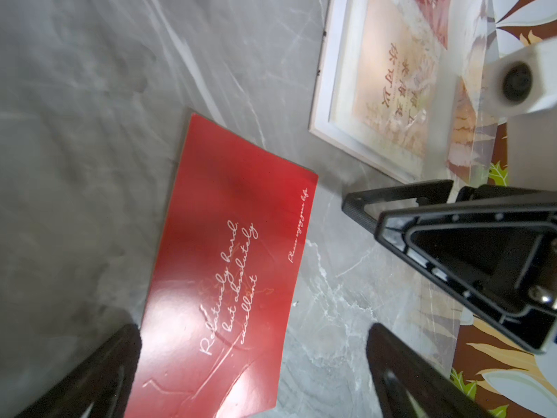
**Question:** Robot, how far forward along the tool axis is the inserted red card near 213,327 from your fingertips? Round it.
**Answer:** 0.02 metres.

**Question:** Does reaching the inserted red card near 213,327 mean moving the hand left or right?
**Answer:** Left.

